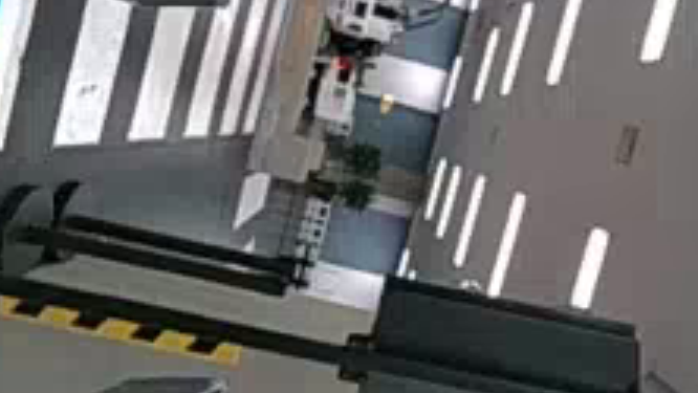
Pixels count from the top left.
What's the depth to the point at column 567, row 240 (cm)? Leave out the unit.

475

What's the depth to the point at column 152, row 215 (cm)? Leave out the unit.

367

What's the depth to the point at column 545, row 293 (cm)? Leave out the unit.

493

What's the depth to the point at column 501, row 212 (cm)? Leave out the unit.

667

What's the depth to the point at column 438, row 212 (cm)? Leave out the unit.

786

What's the depth to the point at column 92, row 278 (cm)? Leave out the unit.

248

